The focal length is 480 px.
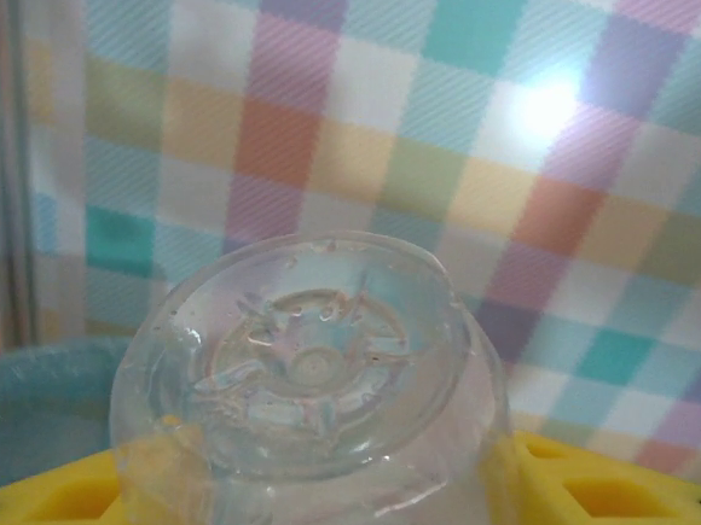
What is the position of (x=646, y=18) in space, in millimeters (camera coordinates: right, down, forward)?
(302, -250, 493)

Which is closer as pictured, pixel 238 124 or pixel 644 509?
pixel 644 509

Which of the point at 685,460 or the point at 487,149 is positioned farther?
the point at 685,460

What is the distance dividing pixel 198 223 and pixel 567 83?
45.7 centimetres

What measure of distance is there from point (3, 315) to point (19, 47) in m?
0.34

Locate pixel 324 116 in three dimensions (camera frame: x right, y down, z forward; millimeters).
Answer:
(-29, -164, 537)

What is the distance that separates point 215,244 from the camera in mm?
606

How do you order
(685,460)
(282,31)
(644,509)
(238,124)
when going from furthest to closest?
(685,460)
(238,124)
(282,31)
(644,509)

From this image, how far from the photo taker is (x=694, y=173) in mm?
561

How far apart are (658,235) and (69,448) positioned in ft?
2.35

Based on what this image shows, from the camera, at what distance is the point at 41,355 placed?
0.43 meters

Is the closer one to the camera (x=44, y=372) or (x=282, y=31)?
(x=44, y=372)

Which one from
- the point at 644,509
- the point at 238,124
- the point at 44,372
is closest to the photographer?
the point at 644,509

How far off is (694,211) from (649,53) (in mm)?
204

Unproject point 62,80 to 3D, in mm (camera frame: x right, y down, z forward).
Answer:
(-320, -203, 521)

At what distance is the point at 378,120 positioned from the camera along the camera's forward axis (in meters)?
0.54

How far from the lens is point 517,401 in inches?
28.15

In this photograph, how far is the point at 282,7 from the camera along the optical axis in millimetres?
491

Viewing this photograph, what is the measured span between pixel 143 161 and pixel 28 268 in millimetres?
223

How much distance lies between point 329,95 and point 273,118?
6.8 cm

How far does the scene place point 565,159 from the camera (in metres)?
0.56

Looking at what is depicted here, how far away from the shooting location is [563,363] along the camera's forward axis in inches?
26.94

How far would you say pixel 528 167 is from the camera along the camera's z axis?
0.56m
